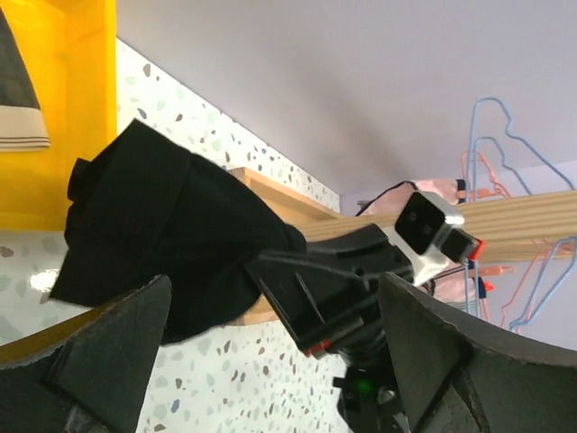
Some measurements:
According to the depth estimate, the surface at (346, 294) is 9.6 inches from the camera.
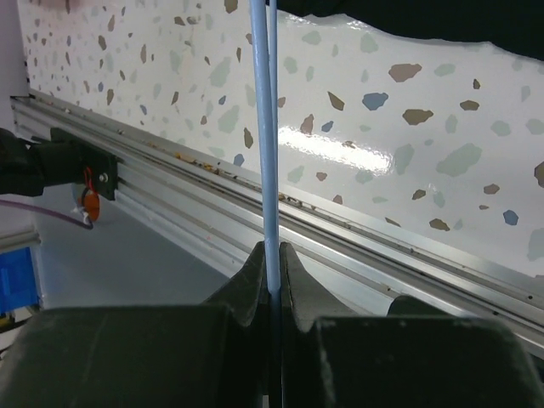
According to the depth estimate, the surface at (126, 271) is 21.0 inches from the camera.
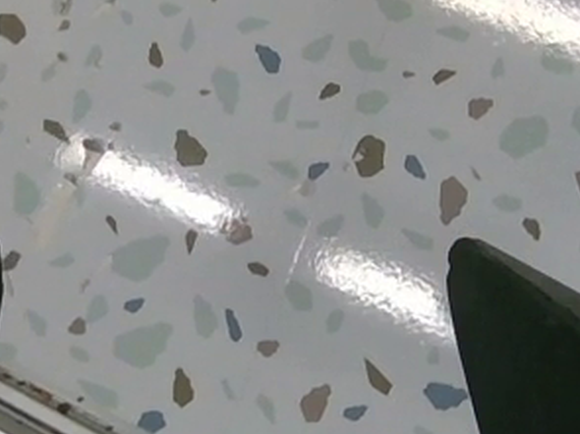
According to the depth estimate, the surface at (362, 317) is 14.3 inches from the camera.
